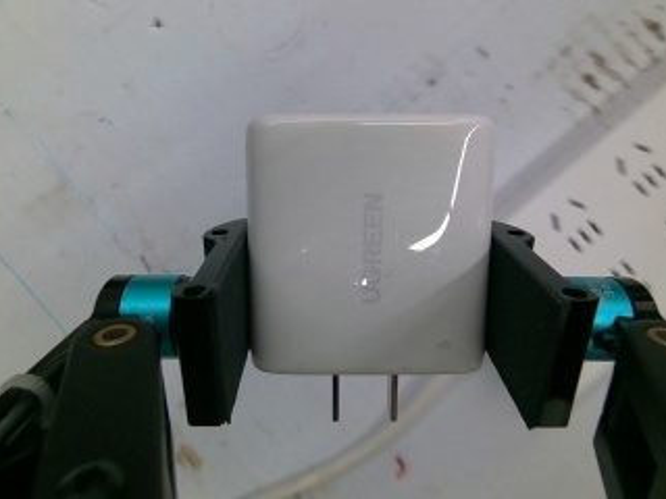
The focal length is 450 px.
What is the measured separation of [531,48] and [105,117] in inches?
9.18

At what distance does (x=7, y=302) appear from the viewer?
0.232m

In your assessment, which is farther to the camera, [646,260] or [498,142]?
[498,142]

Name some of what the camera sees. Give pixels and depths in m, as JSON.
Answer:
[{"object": "white UGREEN wall charger", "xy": [365, 244], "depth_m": 0.091}]

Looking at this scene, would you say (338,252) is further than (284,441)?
No

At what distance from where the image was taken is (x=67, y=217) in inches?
9.20

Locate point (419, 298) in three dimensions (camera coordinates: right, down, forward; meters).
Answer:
(0.018, 0.010, 0.093)

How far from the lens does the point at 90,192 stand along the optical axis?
0.769 feet

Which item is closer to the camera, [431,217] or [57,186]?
[431,217]

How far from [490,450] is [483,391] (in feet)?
0.104

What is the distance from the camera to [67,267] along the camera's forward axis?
233mm

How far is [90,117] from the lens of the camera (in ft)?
0.770

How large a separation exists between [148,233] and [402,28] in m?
0.175

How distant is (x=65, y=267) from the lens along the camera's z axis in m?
0.233

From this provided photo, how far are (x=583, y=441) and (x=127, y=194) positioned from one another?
0.278 meters

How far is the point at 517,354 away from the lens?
0.277 ft

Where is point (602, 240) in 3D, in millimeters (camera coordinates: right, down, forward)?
(129, -4, 219)

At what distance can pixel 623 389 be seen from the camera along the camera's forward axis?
70 millimetres
